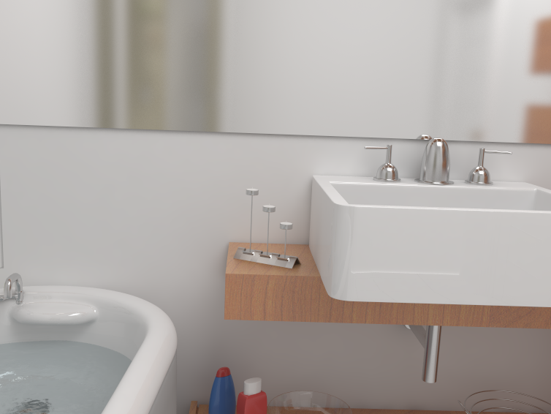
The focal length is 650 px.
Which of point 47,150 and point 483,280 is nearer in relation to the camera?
point 483,280

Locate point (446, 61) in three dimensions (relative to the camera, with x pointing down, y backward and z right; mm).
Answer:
(-425, -1914, 497)

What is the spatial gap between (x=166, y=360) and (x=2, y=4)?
112cm

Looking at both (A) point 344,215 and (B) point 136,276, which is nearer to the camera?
(A) point 344,215

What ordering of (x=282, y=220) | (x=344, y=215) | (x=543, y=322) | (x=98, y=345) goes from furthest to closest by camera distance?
(x=282, y=220) → (x=98, y=345) → (x=543, y=322) → (x=344, y=215)

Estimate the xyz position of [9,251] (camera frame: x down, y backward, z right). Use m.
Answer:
(0.14, -1.96, -0.82)

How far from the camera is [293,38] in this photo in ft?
6.18

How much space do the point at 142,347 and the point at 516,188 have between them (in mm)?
1124

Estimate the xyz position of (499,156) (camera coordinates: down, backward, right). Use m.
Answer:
(-0.15, -1.98, 0.68)

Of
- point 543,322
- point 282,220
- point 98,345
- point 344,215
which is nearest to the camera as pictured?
point 344,215

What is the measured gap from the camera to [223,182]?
1.96 m

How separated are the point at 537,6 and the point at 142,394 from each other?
4.99 feet

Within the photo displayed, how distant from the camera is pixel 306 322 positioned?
204 centimetres

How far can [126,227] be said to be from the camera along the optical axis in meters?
1.97

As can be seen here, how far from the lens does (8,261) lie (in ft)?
6.46

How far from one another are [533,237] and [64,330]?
1.30 meters

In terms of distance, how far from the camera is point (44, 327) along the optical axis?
6.14 feet

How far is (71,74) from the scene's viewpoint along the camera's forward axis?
187 centimetres

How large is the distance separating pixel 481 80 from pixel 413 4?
0.30 meters

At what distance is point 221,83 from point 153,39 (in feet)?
0.75

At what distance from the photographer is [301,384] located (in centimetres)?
208

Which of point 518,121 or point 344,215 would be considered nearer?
point 344,215

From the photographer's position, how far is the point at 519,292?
1.48 meters
